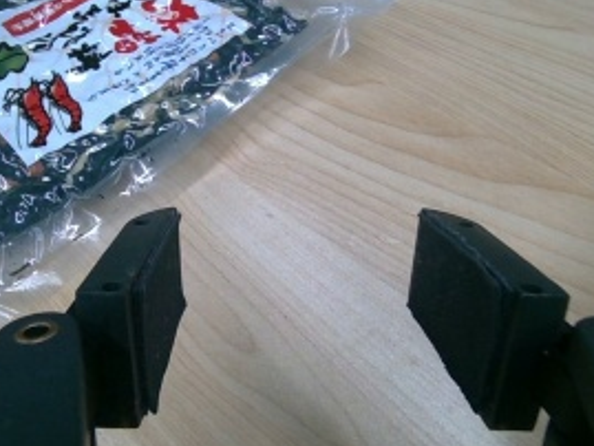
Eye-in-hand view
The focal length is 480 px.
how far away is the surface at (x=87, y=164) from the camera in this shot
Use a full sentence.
Relative to the camera, the surface at (x=87, y=164) sits at a depth of 177 mm.
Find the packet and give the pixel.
(x=62, y=96)
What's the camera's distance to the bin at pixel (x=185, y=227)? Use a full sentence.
I can't see the bin here.
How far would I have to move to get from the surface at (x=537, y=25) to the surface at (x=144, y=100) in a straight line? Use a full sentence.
Going straight from the surface at (x=537, y=25) to the surface at (x=144, y=100) covers 199 mm.
